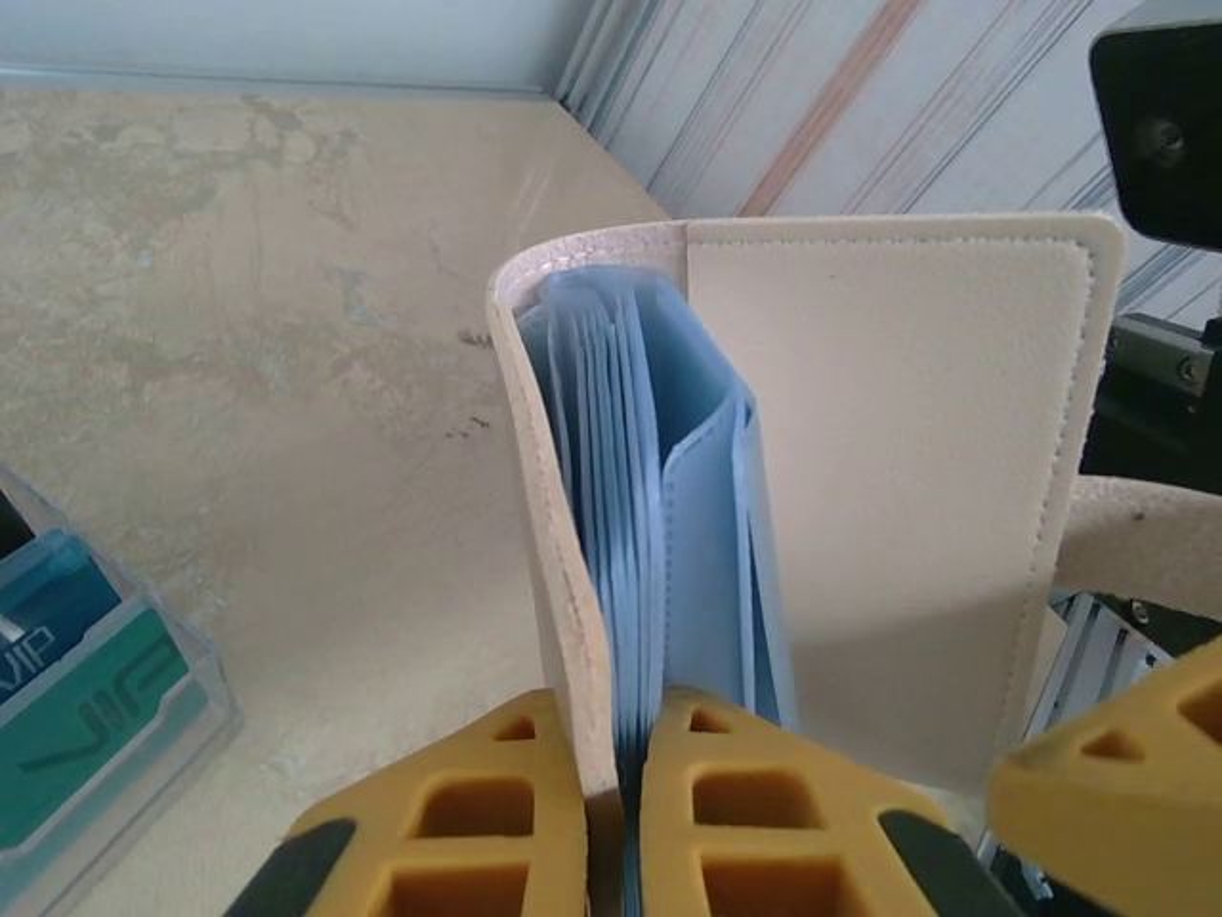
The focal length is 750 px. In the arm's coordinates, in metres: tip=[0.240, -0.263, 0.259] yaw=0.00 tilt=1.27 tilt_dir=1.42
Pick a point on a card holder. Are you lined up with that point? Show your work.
Card holder: pixel (898, 478)
Where the gripper would land if lowered vertically: (609, 725)
Gap right in the image: about 0.039 m
Gap up in the image: about 0.040 m
Image right, in the arm's axes = (cos(yaw), sin(yaw)) = (cos(0.00), sin(0.00)) = (1.000, 0.000)
Image up, in the arm's axes = (-sin(yaw), cos(yaw)) = (0.000, 1.000)
Move = gap right * image right + gap up * image up = 0.039 * (1.000, 0.000) + 0.040 * (0.000, 1.000) = (0.039, 0.040) m
Goal = tip + move = (0.240, -0.263) + (0.039, 0.040) = (0.279, -0.223) m
Length of the move = sqrt(0.039^2 + 0.040^2) = 0.056 m
Lined up (within 0.02 m)? 0.056 >= 0.02, so no
